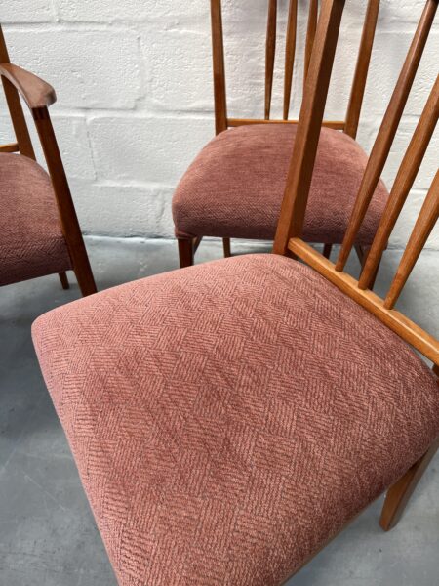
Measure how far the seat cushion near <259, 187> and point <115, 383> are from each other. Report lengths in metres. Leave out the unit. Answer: 0.62
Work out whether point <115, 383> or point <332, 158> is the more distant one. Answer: point <332, 158>
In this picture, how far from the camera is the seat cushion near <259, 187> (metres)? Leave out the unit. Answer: 1.46
